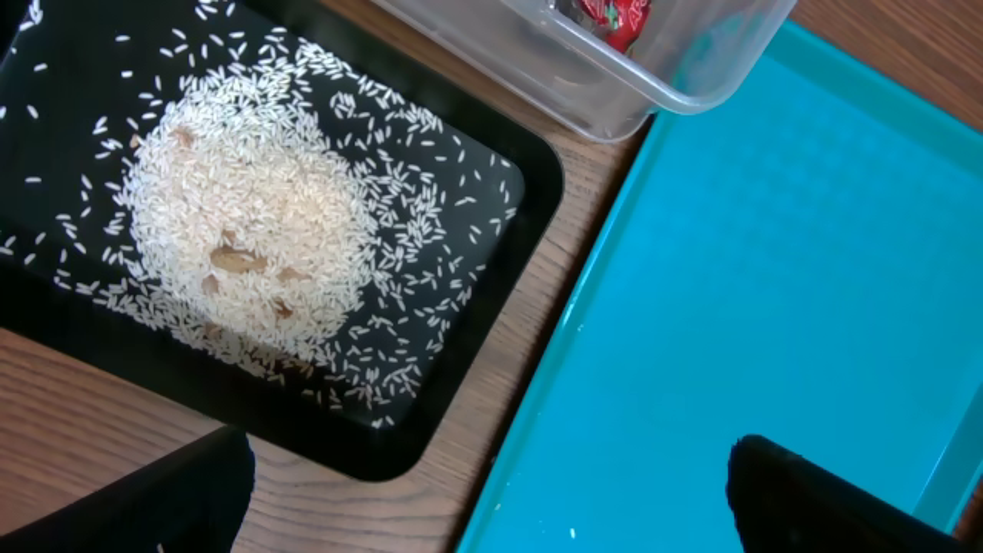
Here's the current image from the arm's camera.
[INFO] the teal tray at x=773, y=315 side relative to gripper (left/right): right
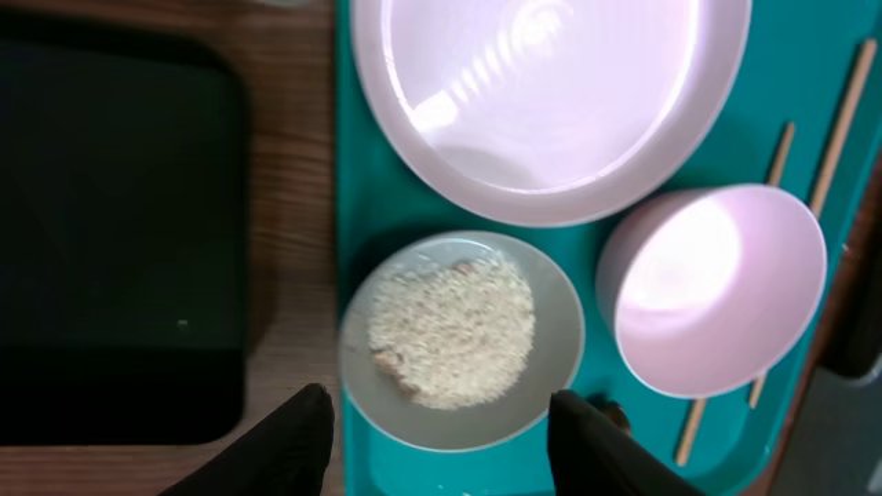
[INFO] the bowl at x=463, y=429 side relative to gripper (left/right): right
